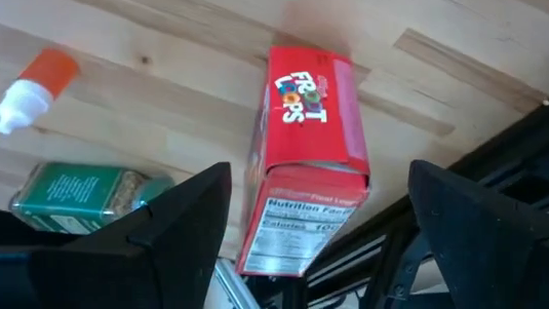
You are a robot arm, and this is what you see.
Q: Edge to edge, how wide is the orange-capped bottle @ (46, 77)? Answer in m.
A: 0.019 meters
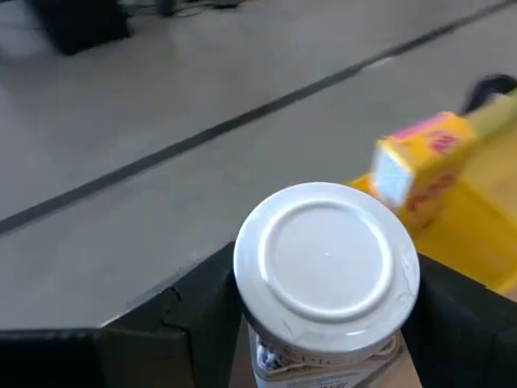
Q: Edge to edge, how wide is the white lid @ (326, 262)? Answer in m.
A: 0.044 meters
